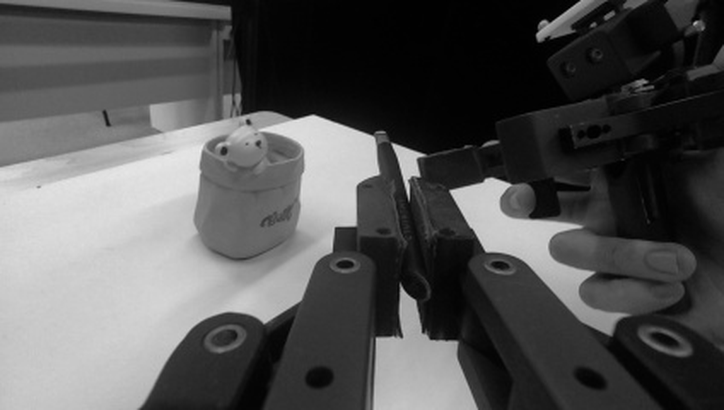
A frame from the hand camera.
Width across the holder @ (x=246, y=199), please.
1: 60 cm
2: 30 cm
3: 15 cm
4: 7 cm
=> 4
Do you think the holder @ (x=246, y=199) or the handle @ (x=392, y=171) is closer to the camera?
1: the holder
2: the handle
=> 2
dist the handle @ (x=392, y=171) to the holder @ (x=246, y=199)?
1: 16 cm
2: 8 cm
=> 1
